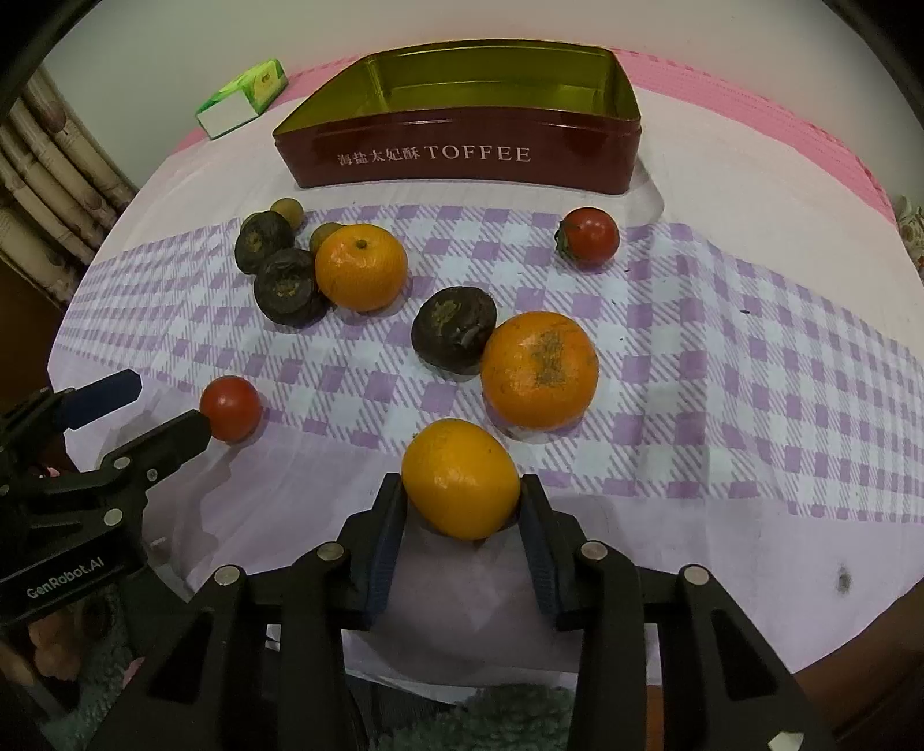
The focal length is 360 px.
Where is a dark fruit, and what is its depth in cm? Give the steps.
Pixel: (453, 335)
Endpoints: (437, 368), (468, 286)
Apparent size = sqrt((468 - 437)**2 + (368 - 286)**2) = 88 px
True size ~ 3.4 cm
Depth = focal length * true size / apparent size = 360 * 3.4 / 88 = 13.9 cm
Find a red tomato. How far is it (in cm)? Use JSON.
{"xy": [230, 408], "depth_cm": 13.4}
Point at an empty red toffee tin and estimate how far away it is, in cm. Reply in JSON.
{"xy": [462, 156], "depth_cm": 17.3}
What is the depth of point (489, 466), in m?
0.104
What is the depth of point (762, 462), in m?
0.103
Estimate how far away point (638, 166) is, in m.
0.177
